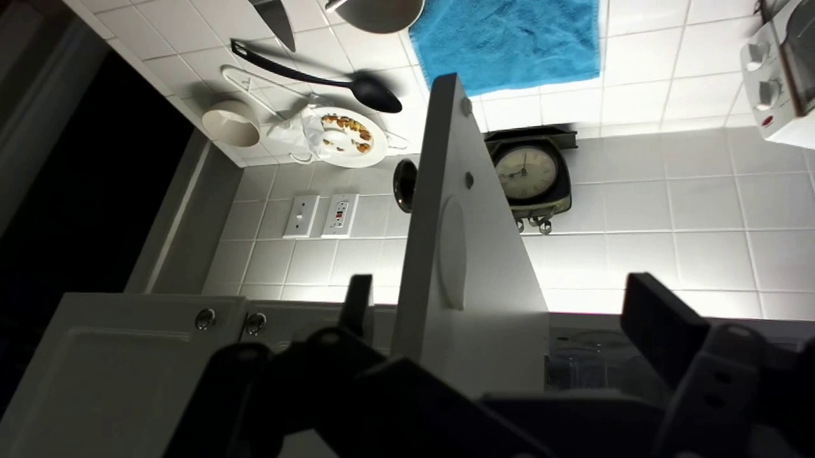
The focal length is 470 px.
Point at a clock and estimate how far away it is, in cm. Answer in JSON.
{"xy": [527, 170], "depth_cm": 93.8}
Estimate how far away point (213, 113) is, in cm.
102.0
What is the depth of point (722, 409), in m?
0.08
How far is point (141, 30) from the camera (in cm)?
87.4
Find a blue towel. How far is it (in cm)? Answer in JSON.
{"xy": [513, 43], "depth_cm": 78.6}
